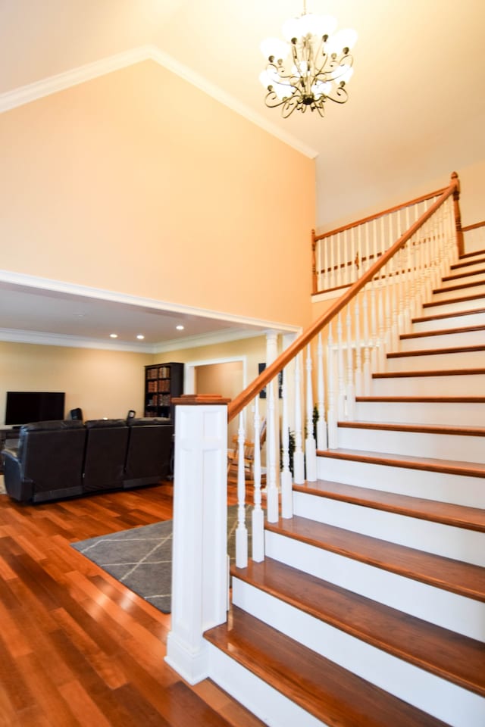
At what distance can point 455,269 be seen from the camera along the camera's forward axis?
4152 millimetres

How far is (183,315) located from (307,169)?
335 cm

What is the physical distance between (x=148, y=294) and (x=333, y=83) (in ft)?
11.8

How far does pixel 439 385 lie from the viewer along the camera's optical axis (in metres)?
2.64

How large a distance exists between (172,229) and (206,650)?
12.0 ft

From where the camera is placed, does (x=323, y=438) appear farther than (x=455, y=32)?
No

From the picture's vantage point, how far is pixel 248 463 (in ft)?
20.9

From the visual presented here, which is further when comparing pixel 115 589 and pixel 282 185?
pixel 282 185

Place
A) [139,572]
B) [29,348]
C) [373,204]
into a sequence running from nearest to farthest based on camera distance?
[139,572] → [373,204] → [29,348]

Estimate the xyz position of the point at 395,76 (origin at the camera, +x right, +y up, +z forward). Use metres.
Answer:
(1.80, 3.39, 4.49)

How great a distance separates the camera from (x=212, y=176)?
4.50 m

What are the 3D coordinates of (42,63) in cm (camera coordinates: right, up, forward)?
(-153, 230, 291)

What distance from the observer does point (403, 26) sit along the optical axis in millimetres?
3914

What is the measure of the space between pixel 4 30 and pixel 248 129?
3.34 meters

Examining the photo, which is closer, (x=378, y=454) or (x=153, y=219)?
(x=378, y=454)

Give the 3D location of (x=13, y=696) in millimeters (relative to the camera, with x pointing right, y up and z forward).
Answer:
(-1005, -1461, 1671)

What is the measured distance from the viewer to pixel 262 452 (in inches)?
269

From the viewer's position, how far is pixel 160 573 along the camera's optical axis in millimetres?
2822

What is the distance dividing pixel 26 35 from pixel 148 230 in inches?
66.7

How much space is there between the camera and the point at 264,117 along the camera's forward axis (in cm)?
512

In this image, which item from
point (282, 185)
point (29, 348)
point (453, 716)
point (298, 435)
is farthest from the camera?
point (29, 348)

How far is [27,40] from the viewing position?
250 centimetres

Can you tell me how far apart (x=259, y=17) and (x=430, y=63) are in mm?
2040
